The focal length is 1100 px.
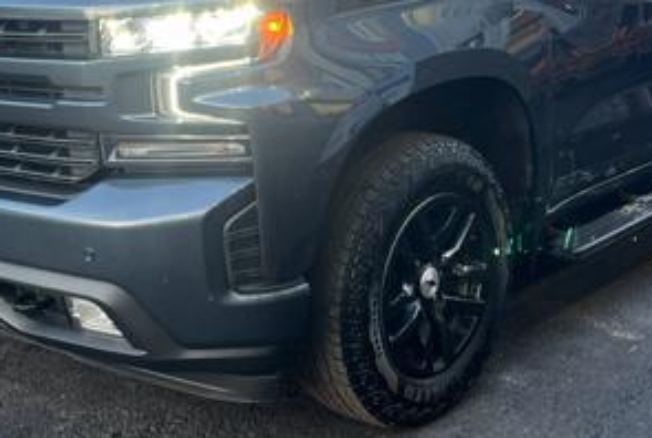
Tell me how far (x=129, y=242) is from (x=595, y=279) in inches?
99.9

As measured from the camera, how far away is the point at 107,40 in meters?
2.66

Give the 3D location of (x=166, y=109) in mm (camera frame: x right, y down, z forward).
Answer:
(-384, -265, 2655)

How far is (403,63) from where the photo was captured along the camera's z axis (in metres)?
2.97

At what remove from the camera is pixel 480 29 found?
10.5ft

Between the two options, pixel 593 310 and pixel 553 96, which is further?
pixel 593 310

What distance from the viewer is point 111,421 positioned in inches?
137

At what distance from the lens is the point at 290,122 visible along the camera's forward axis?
270 cm

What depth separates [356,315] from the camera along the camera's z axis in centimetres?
301

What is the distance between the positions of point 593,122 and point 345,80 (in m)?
1.32

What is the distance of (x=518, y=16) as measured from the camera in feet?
11.0

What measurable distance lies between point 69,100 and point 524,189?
1.61 meters

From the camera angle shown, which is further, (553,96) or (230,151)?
(553,96)

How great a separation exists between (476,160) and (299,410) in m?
0.97

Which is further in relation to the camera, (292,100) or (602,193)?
(602,193)

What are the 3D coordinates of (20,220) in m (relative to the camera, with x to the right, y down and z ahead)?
(-0.76, 0.00, 2.79)

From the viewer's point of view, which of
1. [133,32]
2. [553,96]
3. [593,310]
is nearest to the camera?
[133,32]

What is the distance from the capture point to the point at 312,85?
9.01 feet

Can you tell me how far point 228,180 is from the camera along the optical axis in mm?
2684

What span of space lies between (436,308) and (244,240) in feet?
2.80

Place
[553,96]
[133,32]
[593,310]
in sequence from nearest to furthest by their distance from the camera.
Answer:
[133,32] → [553,96] → [593,310]

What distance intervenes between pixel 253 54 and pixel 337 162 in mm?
367

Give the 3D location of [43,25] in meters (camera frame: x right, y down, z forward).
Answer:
(-0.70, -0.48, 2.73)
